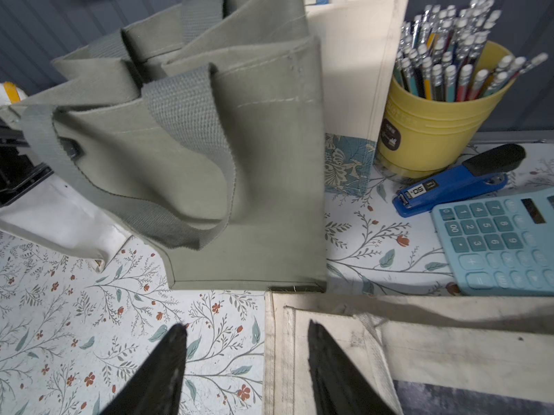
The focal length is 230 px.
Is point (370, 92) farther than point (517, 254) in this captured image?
No

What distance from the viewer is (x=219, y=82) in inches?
4.52

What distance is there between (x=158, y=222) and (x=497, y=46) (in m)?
0.41

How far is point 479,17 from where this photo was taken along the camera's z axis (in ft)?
0.84

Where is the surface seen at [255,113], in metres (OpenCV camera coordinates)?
(-0.013, -0.048, 0.127)

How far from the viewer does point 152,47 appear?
0.16m

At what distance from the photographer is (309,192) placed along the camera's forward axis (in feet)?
0.58

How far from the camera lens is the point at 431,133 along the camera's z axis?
0.31m

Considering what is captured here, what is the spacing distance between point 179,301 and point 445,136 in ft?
1.41

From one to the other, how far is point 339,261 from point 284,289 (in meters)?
0.09

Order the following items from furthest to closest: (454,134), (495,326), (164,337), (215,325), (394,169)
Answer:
(394,169)
(215,325)
(454,134)
(495,326)
(164,337)

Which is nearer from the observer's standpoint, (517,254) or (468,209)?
(517,254)

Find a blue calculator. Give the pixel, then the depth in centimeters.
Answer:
(516, 237), 32.7 centimeters

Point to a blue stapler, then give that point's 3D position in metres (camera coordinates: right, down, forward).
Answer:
(456, 183), at (0.242, -0.031, 0.350)

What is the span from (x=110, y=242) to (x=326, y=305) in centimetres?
38.9

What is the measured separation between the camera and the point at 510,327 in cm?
27.7

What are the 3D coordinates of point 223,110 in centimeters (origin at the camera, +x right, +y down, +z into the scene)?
(-3.0, -5.0, 12.5)

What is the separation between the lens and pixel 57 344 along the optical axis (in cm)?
35.8

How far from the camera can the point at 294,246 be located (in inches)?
10.20
